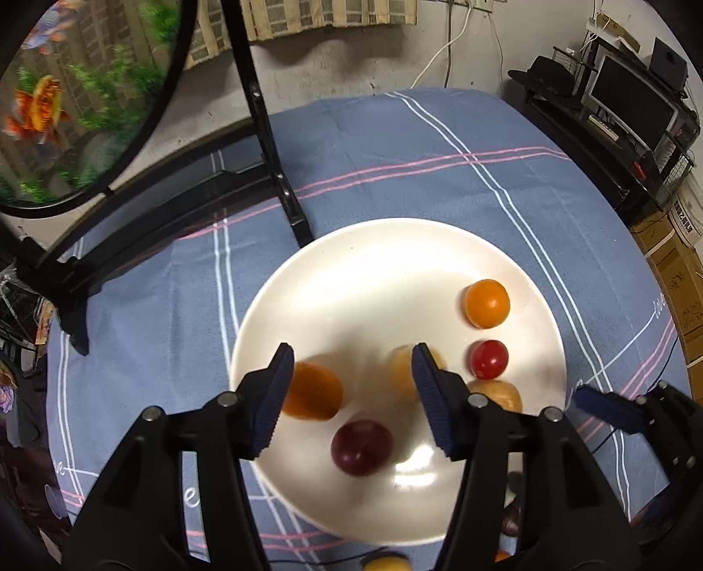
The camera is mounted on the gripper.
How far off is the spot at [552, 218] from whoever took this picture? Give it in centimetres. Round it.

24

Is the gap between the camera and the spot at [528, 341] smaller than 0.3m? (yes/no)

yes

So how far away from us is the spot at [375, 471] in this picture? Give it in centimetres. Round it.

14

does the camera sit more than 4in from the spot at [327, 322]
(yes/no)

yes

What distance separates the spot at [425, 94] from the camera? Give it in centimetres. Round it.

37

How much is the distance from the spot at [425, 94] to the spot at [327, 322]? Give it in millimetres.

404

